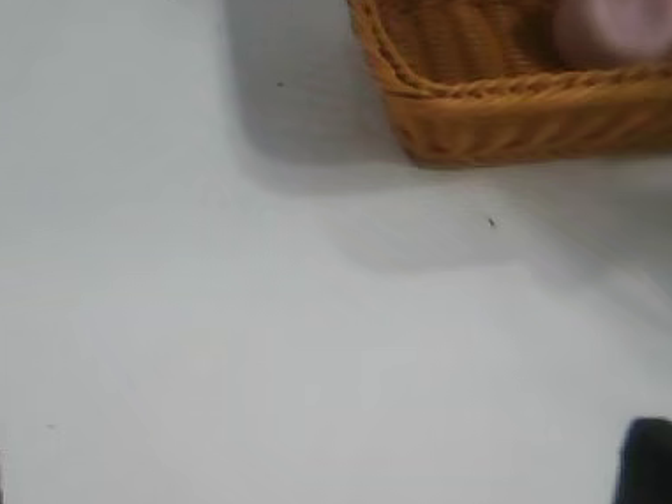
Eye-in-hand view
(1) Need to know the nearer one: the peach @ (618, 13) or the basket @ (482, 96).
Solution: The basket.
(2) Along the viewing direction, how far away is the white table @ (127, 282)? [cm]
Solution: Approximately 39.5cm.
(3) how about pixel (92, 242), is it farther than 20cm from the camera
Return a boolean.
Solution: True
(4) Length of the straight line joining the basket @ (482, 96) and pixel (34, 286)? [cm]
Solution: Approximately 20.6cm.
(5) For the log: distance between pixel (655, 296) and pixel (413, 392)? [cm]
Solution: Approximately 11.9cm.
(6) farther from camera: pixel (655, 296) or pixel (350, 497)?
Solution: Pixel (655, 296).
(7) What is the depth value of pixel (413, 392)? [cm]
Solution: Approximately 36.8cm.
(8) Is pixel (34, 286) less than 60cm out from the lens? Return a boolean.
Solution: True
